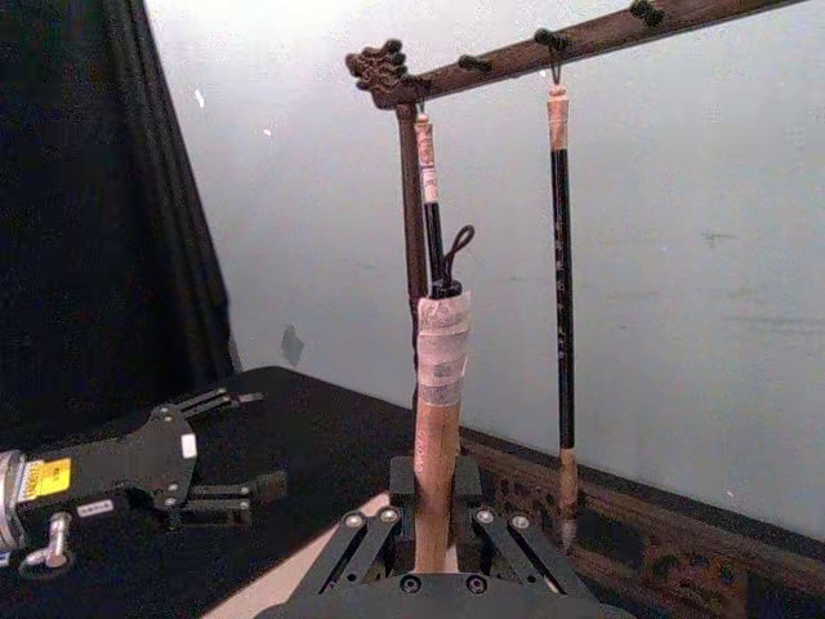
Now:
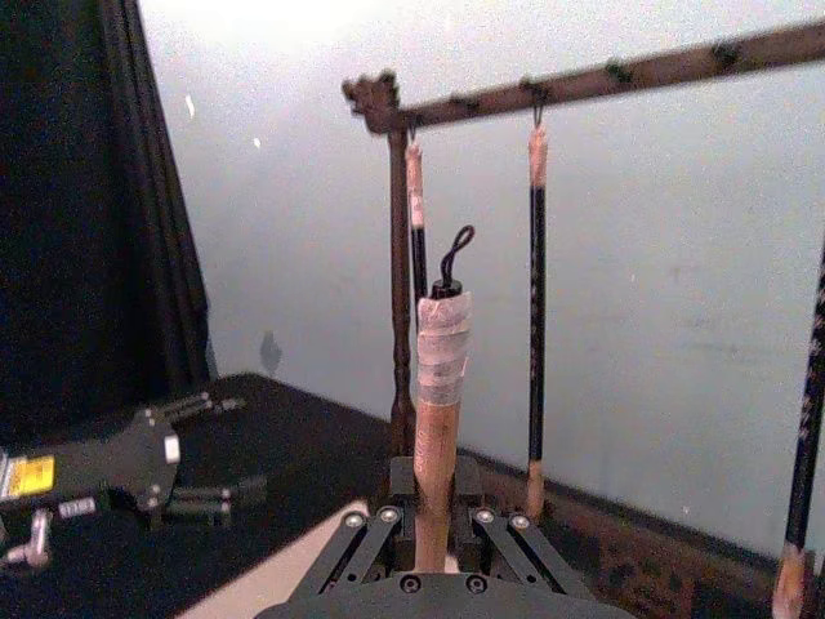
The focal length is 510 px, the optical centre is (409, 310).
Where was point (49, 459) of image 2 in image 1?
[66, 461]
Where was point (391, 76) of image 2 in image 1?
[395, 46]
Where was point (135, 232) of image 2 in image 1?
[153, 230]
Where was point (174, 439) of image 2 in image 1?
[191, 436]
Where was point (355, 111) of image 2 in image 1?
[361, 87]
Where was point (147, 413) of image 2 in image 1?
[163, 410]
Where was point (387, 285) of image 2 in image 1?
[405, 270]
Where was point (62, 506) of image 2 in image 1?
[80, 507]
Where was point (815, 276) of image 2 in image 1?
out of view
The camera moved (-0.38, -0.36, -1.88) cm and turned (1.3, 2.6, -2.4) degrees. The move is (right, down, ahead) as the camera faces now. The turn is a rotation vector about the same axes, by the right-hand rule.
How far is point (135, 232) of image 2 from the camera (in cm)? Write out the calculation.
Same point in image 1: (153, 230)
Lens distortion: small
Without the rotation = (153, 230) rotated by (-1.3, -2.6, 2.4) degrees = (128, 229)
Parallax in x = 128 - 135 = -7 px, too small to triangulate
Depth by eye ≈ 87.4 cm
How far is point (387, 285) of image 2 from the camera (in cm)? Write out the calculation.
Same point in image 1: (405, 270)
Lens distortion: small
Without the rotation = (405, 270) rotated by (-1.3, -2.6, 2.4) degrees = (383, 281)
Parallax in x = 383 - 387 = -4 px, too small to triangulate
Depth by eye ≈ 60.5 cm
